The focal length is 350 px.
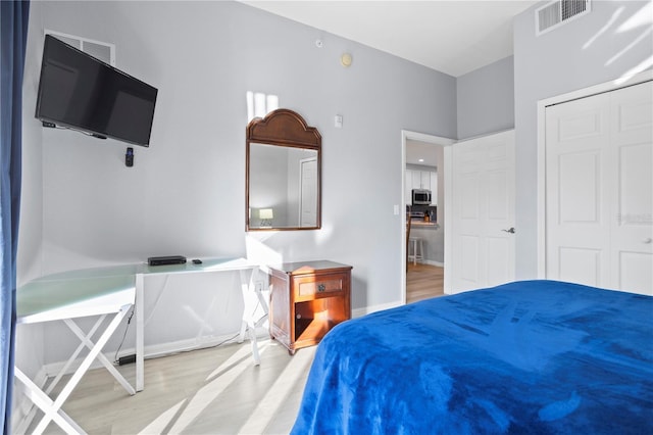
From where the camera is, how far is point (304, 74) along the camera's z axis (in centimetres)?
336

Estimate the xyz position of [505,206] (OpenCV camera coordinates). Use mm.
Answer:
(1969, -118, 3869)

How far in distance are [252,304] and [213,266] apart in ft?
1.56

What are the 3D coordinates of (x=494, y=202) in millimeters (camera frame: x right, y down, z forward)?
(1905, -168, 3994)

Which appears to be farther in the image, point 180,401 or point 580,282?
point 580,282

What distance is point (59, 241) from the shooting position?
2.37 m

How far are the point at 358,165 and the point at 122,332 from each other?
8.37 feet

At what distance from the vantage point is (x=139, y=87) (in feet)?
7.64

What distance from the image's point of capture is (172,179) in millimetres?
2732

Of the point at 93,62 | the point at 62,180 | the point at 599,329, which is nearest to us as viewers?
the point at 599,329

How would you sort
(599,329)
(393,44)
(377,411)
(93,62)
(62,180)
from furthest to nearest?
1. (393,44)
2. (62,180)
3. (93,62)
4. (599,329)
5. (377,411)

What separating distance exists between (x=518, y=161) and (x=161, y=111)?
315 cm

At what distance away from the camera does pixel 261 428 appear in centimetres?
178

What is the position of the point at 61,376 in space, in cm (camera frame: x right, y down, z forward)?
(-162, 97, 215)

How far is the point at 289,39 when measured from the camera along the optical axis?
3270mm

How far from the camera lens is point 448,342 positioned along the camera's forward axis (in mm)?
996

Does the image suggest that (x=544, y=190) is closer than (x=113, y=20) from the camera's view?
No

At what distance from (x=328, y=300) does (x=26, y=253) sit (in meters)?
2.05

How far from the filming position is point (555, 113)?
3029 mm

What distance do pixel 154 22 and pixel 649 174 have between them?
3.78m

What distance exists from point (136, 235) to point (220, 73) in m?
1.47

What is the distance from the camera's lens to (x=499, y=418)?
0.69 m

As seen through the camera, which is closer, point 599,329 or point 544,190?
point 599,329
